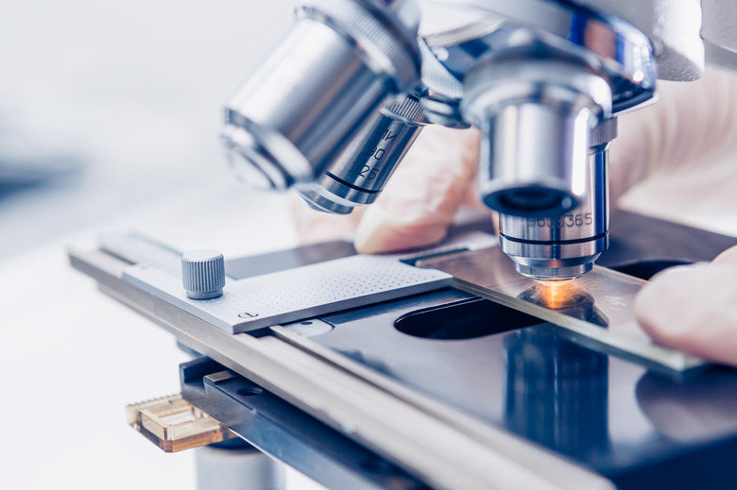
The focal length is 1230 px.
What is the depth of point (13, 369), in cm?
36.3
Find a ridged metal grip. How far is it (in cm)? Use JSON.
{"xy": [203, 274], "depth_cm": 26.3}
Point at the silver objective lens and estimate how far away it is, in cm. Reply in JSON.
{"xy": [565, 229], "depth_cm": 23.9}
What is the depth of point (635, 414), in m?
0.213
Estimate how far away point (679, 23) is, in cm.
21.8
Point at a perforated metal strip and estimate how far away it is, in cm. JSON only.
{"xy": [294, 292], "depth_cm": 27.2}
